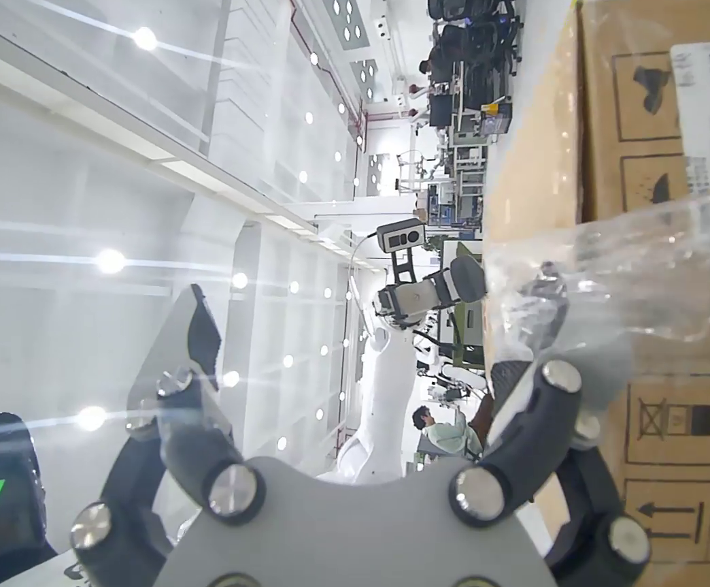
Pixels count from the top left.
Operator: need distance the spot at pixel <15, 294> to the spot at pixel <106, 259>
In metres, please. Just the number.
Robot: 0.80
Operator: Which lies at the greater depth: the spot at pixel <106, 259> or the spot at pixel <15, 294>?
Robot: spot at pixel <106, 259>
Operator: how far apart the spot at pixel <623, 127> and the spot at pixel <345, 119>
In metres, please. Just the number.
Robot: 7.18
